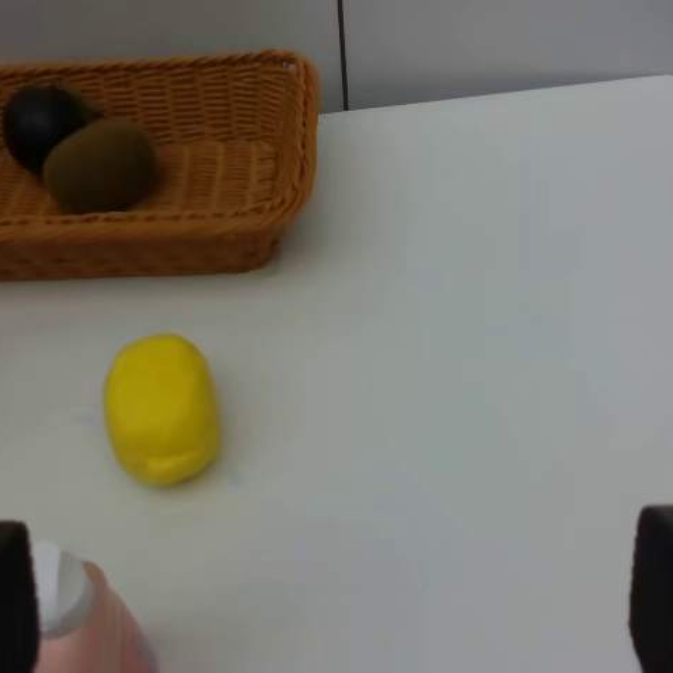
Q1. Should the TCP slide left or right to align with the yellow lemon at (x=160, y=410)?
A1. left

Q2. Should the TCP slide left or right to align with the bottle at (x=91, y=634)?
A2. left

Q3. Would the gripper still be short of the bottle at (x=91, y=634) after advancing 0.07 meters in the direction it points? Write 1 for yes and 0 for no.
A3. 1

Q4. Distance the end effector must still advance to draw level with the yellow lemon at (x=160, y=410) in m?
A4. 0.27

